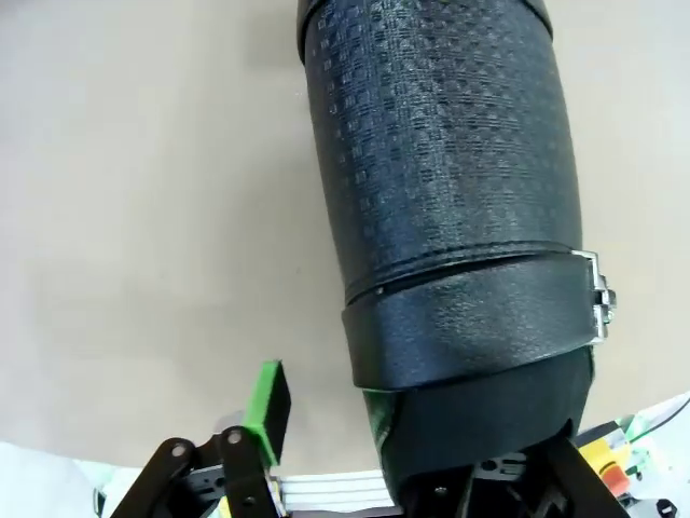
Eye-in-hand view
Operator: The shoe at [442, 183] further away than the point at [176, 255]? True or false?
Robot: False.
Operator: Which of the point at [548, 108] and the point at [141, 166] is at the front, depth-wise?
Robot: The point at [548, 108].
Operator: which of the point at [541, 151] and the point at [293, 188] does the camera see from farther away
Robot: The point at [293, 188].
